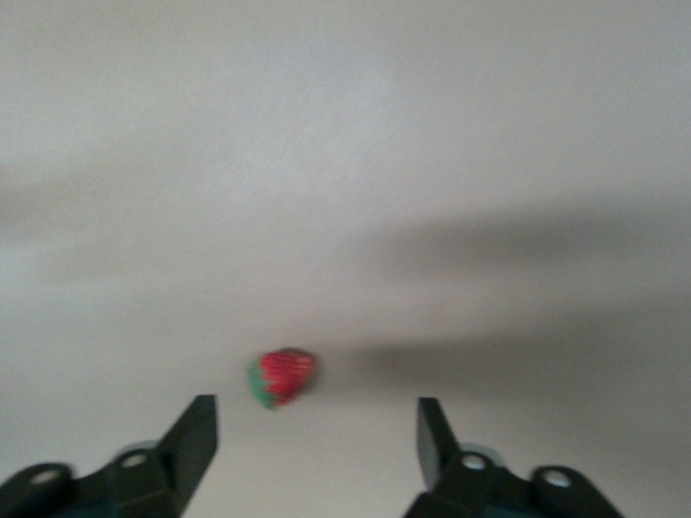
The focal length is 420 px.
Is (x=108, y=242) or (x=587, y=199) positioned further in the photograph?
(x=108, y=242)

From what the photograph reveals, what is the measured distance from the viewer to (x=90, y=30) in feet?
0.764

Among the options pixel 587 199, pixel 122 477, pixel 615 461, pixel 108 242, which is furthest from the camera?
pixel 108 242

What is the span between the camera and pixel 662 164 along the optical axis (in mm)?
196

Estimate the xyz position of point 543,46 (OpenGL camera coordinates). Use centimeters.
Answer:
(9.2, 10.1, -19.6)

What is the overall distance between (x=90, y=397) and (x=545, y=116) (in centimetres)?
32.6

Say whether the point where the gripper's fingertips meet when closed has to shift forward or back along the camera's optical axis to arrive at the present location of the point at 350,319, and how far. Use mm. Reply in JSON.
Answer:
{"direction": "forward", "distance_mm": 74}

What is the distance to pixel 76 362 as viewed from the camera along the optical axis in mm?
277

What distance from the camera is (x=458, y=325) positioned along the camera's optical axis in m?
0.227

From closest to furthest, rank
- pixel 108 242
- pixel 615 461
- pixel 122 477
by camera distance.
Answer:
1. pixel 122 477
2. pixel 615 461
3. pixel 108 242

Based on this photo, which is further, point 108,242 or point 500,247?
point 108,242

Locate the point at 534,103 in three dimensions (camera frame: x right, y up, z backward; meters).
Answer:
(0.090, 0.076, -0.201)

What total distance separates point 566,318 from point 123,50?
28.2 centimetres

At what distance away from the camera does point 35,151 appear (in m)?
0.253

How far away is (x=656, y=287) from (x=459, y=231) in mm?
101

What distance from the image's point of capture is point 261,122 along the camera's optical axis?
8.91 inches

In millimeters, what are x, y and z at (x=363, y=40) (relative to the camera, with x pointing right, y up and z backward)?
(8, 111, -209)

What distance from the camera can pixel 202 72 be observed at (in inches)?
8.93

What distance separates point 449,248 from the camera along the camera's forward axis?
0.725ft

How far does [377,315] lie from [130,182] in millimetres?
165

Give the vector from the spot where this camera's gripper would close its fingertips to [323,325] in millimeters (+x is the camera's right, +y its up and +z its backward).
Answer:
(-4, 22, -77)

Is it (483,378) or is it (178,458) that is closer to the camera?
(178,458)

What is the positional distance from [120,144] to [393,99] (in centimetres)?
16.0

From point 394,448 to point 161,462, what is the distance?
16.5 centimetres

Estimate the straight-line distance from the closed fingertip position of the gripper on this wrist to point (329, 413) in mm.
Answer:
93

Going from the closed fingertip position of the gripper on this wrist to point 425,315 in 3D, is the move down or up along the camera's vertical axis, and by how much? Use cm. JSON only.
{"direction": "up", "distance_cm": 3.0}

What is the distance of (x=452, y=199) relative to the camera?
0.708 feet
